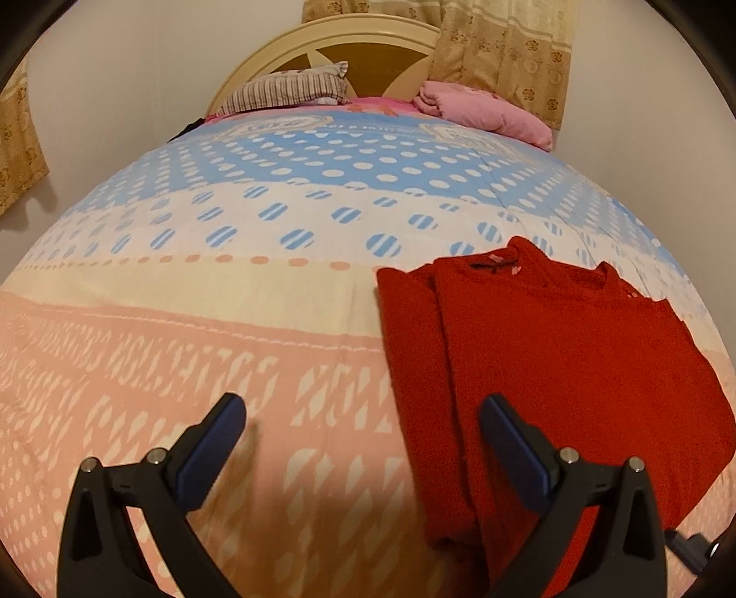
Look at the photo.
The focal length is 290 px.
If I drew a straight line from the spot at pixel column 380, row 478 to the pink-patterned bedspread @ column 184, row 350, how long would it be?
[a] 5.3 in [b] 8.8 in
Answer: a
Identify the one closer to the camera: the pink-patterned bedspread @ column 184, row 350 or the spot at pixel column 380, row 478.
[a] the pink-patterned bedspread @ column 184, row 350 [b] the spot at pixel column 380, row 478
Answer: b
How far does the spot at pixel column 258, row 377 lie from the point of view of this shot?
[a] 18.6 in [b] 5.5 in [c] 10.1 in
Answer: b
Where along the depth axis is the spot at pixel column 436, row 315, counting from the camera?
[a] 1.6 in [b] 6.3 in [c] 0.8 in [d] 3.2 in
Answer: b
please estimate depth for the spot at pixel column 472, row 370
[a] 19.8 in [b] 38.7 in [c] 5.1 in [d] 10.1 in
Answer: c
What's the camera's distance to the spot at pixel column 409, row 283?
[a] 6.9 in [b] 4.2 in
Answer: a
